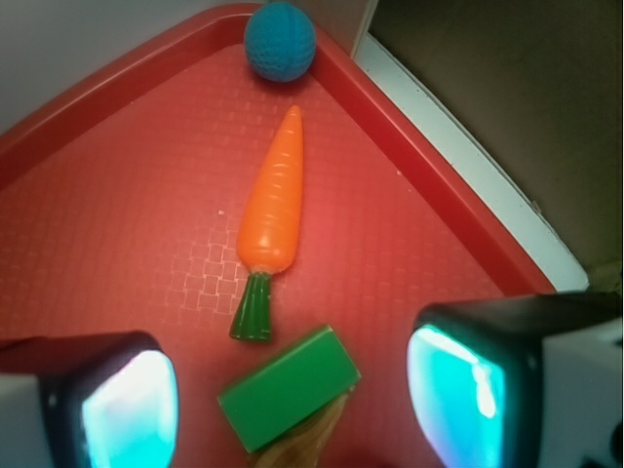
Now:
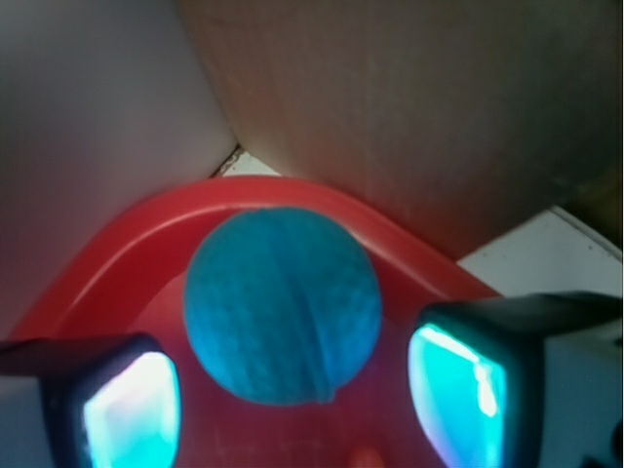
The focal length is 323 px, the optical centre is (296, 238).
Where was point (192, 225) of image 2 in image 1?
[245, 20]
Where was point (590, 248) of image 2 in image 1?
[417, 90]
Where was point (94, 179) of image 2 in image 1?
out of view
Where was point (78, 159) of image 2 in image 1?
out of view
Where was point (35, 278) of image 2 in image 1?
[175, 17]
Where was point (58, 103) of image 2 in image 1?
out of view
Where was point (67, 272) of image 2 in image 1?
[187, 21]
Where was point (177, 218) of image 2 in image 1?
[241, 14]
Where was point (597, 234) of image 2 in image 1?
[423, 86]
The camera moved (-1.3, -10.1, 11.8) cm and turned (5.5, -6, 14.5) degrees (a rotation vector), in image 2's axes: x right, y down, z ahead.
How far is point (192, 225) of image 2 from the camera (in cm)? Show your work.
Match in image 1: (245, 20)
Lens distortion: too large to triangulate
Depth by eye ≈ 8.4 cm
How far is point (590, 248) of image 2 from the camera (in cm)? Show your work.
Match in image 1: (417, 90)
Lens distortion: too large to triangulate
Depth by eye ≈ 9.1 cm
